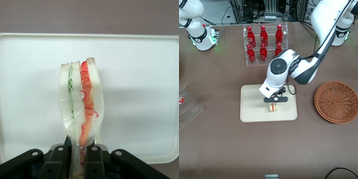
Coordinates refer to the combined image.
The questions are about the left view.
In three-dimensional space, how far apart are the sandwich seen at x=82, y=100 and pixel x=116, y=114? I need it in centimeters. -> roughly 16.2 cm
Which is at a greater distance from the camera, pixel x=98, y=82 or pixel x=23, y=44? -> pixel x=23, y=44
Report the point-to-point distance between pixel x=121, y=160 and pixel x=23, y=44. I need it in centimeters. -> roughly 25.1 cm
